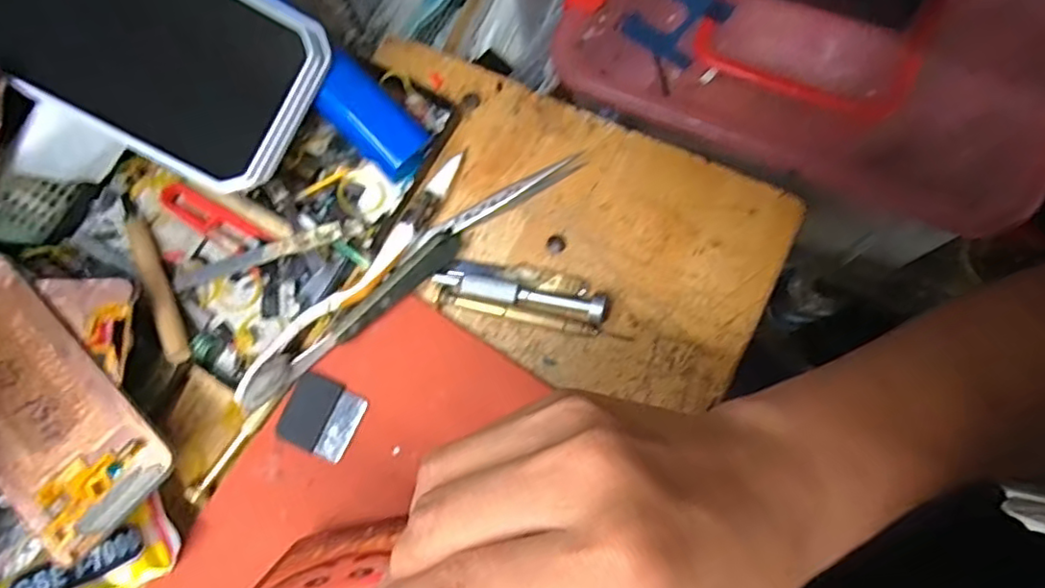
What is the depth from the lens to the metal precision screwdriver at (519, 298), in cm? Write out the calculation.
Edge pixels: (432, 282), (607, 312)
Actual size parallel to the image plane ≈ 9.8 cm
Size in the image = √((607 − 432)² + (312 − 282)²) = 178 px
Focal length ≈ 620 px
Depth = focal length × actual size / size in the image = 620 × 9.8 / 178 = 34.1 cm
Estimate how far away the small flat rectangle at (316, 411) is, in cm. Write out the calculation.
Edge pixels: (337, 381), (304, 450)
Actual size parallel to the image plane ≈ 4.2 cm
Size in the image = √((337 − 304)² + (450 − 381)²) = 76 px
Depth = focal length × actual size / size in the image = 620 × 4.2 / 76 = 34.3 cm
